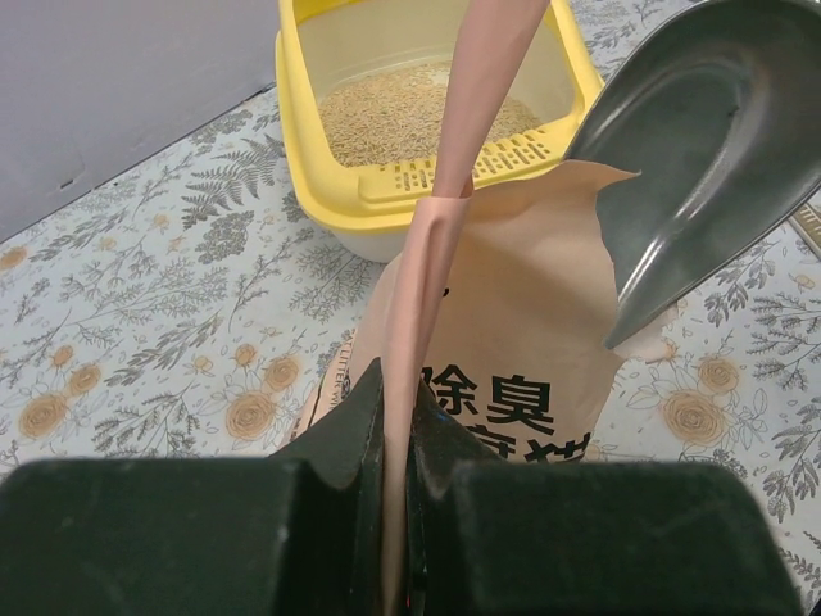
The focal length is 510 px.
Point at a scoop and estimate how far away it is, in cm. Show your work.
Pixel: (711, 109)
Edge pixels: (626, 61), (760, 239)
Size in the image = √((760 − 626)² + (239 − 61)²) = 223 px
True size ≈ 8.0 cm
Distance = focal length × true size ÷ size in the image = 510 × 8.0 ÷ 223 = 18.3 cm
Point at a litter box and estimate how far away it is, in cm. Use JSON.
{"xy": [335, 44], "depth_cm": 58.9}
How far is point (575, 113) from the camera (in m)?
0.40
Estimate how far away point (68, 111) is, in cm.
54.1
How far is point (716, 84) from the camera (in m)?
0.18
